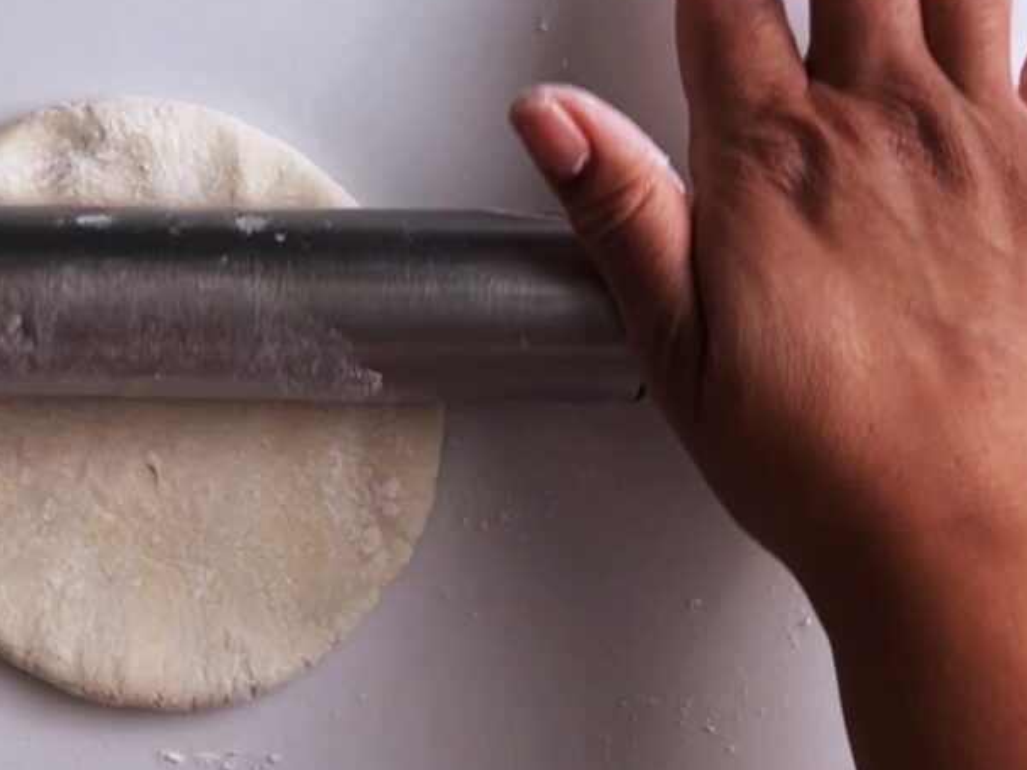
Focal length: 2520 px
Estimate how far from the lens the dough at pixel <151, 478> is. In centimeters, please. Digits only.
57.2
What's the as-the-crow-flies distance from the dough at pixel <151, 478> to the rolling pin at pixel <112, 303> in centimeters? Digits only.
5.0
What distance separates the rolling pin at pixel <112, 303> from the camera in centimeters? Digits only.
54.4
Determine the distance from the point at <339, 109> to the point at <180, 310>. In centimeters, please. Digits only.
7.5
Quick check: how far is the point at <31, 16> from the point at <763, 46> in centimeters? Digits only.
16.7
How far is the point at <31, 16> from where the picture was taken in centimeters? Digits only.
58.7
